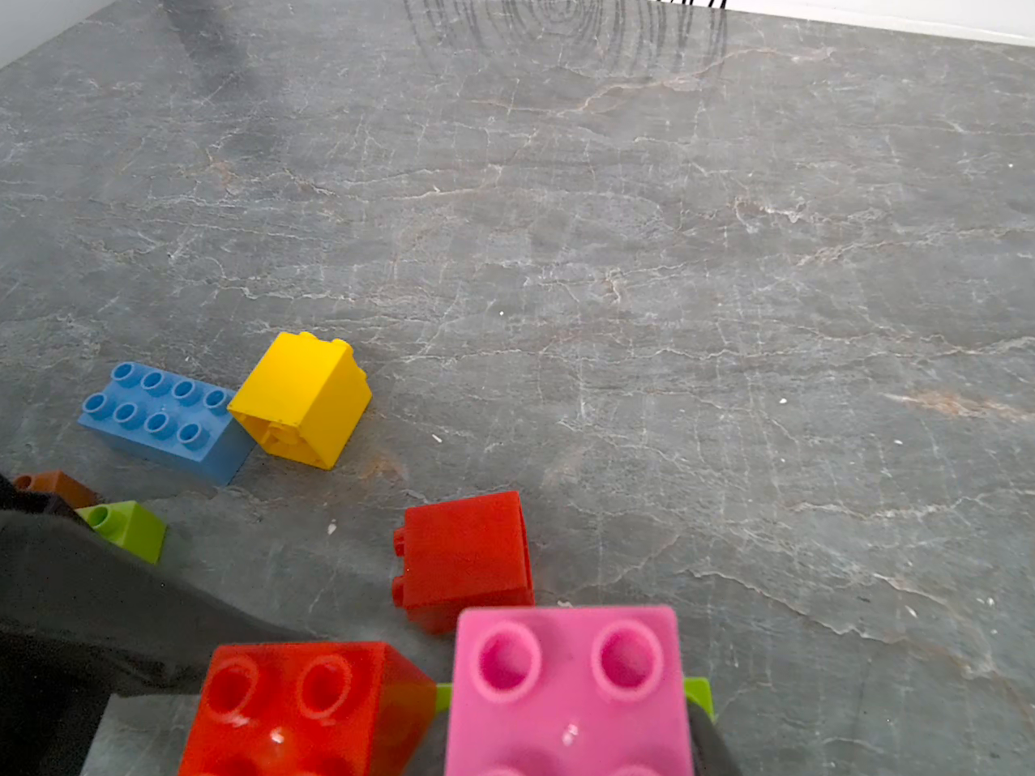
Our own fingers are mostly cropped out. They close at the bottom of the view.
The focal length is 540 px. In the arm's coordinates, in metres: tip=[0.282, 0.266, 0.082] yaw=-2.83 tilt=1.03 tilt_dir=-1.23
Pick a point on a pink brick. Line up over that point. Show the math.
Pink brick: at (564, 741)
Where the gripper would land: (569, 735)
Offset right in the picture ≈ 0.001 m
Offset up in the picture ≈ -0.003 m
Picture right, in the arm's axes = (cos(yaw), sin(yaw)) = (cos(-2.83), sin(-2.83)) = (-0.952, -0.307)
Picture up, in the arm's axes = (-sin(yaw), cos(yaw)) = (0.307, -0.952)
Move = offset right · picture right + offset up · picture up = 0.001 · (-0.952, -0.307) + (-0.003) · (0.307, -0.952) = (-0.002, 0.003) m
New position = tip + move = (0.282, 0.266) + (-0.002, 0.003) = (0.280, 0.269) m
Distance to move = √((-0.002)² + 0.003²) = 0.004 m
Lined up already (within 0.02 m)? 0.004 < 0.02, so yes
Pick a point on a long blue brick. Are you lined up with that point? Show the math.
Long blue brick: at (161, 415)
Where the gripper would land: (569, 735)
Offset right in the picture ≈ -0.169 m
Offset up in the picture ≈ 0.112 m
Picture right, in the arm's axes = (cos(yaw), sin(yaw)) = (cos(-2.83), sin(-2.83)) = (-0.952, -0.307)
Picture up, in the arm's axes = (-sin(yaw), cos(yaw)) = (0.307, -0.952)
Move = offset right · picture right + offset up · picture up = -0.169 · (-0.952, -0.307) + 0.112 · (0.307, -0.952) = (0.195, -0.055) m
New position = tip + move = (0.282, 0.266) + (0.195, -0.055) = (0.477, 0.211) m
Distance to move = √(0.195² + (-0.055)²) = 0.203 m
Lined up (within 0.02 m)? 0.203 ≥ 0.02, so no
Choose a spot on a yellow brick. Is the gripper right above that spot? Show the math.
Yellow brick: at (301, 400)
Where the gripper would land: (569, 735)
Offset right in the picture ≈ -0.106 m
Offset up in the picture ≈ 0.111 m
Picture right, in the arm's axes = (cos(yaw), sin(yaw)) = (cos(-2.83), sin(-2.83)) = (-0.952, -0.307)
Picture up, in the arm's axes = (-sin(yaw), cos(yaw)) = (0.307, -0.952)
Move = offset right · picture right + offset up · picture up = -0.106 · (-0.952, -0.307) + 0.111 · (0.307, -0.952) = (0.135, -0.073) m
New position = tip + move = (0.282, 0.266) + (0.135, -0.073) = (0.417, 0.193) m
Distance to move = √(0.135² + (-0.073)²) = 0.153 m
Lined up (within 0.02 m)? 0.153 ≥ 0.02, so no
